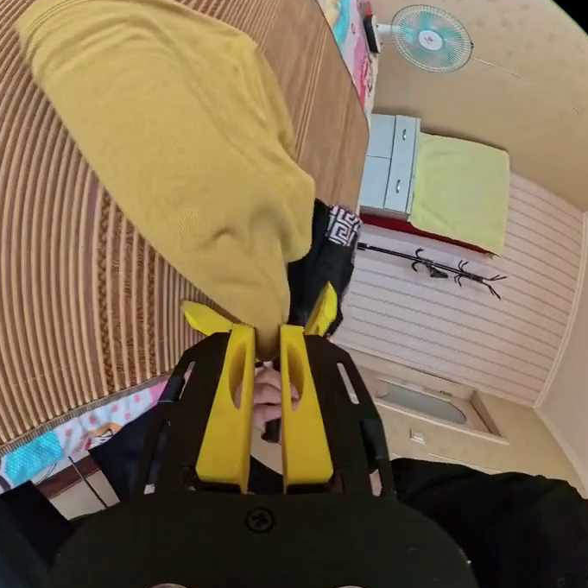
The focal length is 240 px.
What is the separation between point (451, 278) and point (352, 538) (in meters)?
2.459

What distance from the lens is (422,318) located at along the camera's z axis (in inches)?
89.38

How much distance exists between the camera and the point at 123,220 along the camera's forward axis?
0.537ft

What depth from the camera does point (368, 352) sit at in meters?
2.504

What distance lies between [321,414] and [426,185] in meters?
2.227

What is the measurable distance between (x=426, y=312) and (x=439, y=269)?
48.7 cm

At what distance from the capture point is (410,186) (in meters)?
1.678

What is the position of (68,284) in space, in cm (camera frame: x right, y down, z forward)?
(-16.0, -1.4, 12.7)

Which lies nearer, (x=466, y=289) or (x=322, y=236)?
(x=322, y=236)

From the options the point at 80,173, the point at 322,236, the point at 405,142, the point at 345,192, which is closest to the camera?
the point at 80,173

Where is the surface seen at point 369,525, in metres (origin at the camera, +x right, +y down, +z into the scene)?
(0.019, 0.051, 0.037)

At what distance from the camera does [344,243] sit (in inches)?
21.49

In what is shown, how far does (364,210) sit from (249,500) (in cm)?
211.5

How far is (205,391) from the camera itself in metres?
0.078

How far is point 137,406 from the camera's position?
191 mm

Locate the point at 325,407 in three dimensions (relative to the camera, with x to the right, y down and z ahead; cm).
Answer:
(1.1, 3.9, 7.8)

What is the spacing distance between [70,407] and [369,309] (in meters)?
2.519

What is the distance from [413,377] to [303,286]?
2.428 metres

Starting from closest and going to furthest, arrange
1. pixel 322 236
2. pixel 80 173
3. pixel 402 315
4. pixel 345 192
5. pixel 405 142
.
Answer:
pixel 80 173 → pixel 322 236 → pixel 345 192 → pixel 405 142 → pixel 402 315

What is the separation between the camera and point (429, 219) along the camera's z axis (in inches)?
71.15

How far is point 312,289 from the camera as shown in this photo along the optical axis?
0.539 m

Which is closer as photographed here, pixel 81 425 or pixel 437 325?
pixel 81 425
